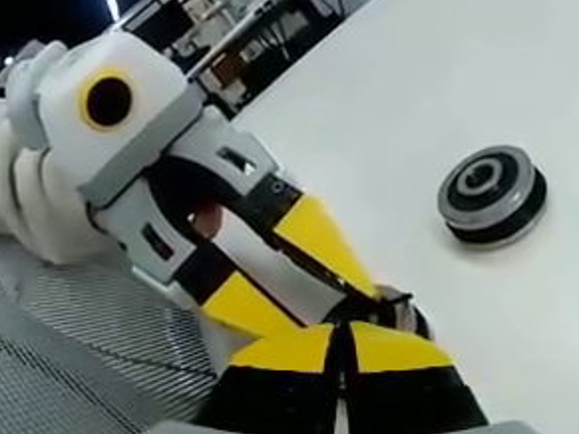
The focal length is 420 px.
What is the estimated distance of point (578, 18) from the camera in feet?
0.67

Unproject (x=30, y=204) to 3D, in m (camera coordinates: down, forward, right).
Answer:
(0.001, 0.260, -0.184)

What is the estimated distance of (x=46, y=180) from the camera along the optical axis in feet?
0.84

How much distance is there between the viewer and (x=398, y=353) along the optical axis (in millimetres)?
95

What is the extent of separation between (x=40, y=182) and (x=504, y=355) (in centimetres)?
28.5

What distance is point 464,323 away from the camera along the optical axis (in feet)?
0.45

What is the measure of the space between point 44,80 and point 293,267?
0.17 m

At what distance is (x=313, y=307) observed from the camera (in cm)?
20.0

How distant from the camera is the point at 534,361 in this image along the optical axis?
0.11m

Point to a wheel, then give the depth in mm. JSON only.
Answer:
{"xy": [494, 194], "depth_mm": 144}

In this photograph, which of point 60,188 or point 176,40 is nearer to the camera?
point 60,188

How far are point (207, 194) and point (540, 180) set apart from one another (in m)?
0.15

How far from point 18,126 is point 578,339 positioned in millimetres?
247

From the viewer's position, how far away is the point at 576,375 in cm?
9.4

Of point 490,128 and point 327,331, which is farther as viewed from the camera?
point 490,128

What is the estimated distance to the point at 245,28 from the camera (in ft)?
2.50

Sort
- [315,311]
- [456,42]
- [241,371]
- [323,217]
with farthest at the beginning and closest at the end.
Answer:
[456,42]
[315,311]
[323,217]
[241,371]

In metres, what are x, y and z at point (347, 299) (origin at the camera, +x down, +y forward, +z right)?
(0.032, 0.158, 0.021)
